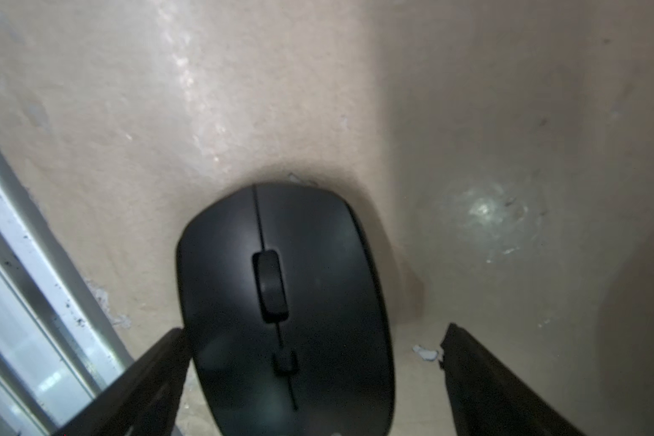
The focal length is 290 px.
Distance from the end of the fingers to the black mouse, please. (Unit: millimeters) Format: JSON Answer: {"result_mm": 31}
